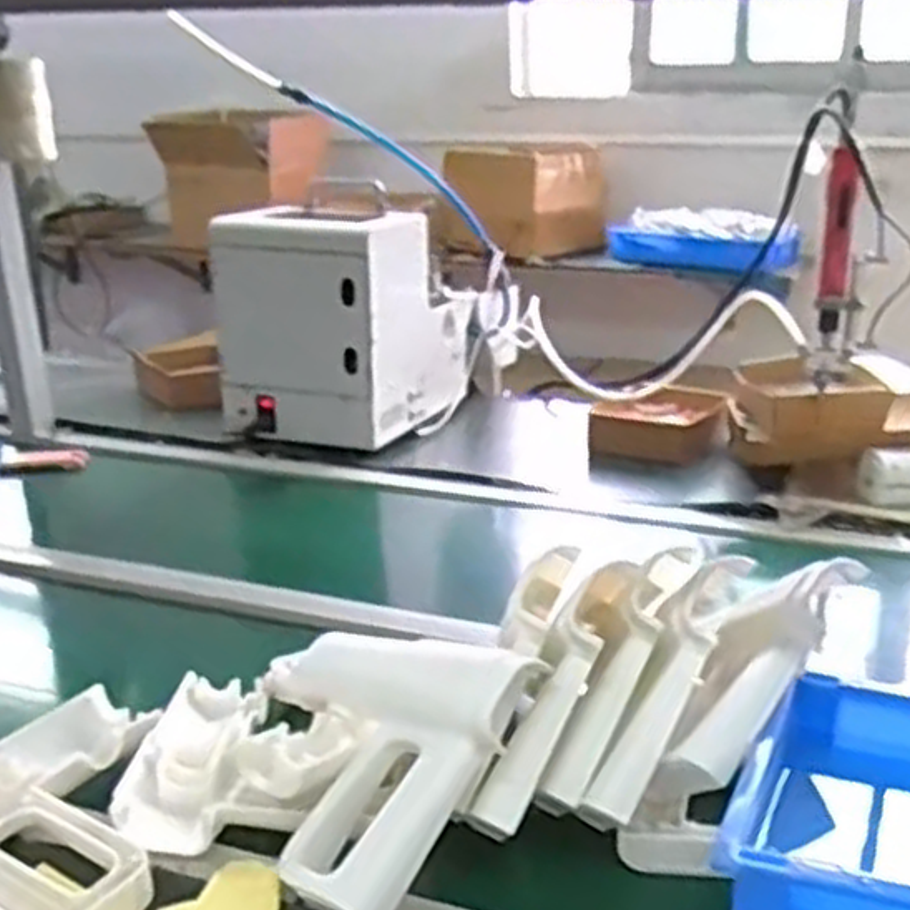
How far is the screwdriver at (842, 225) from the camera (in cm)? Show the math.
Opposite edges: (841, 142), (837, 331)
True size parallel to the image plane ≈ 20.9 cm
Size in pixels = √((841 - 837)² + (331 - 142)²) = 189 px
Focal length ≈ 1180 px
Distance = focal length × true size / size in pixels = 1180 × 20.9 / 189 = 130.5 cm
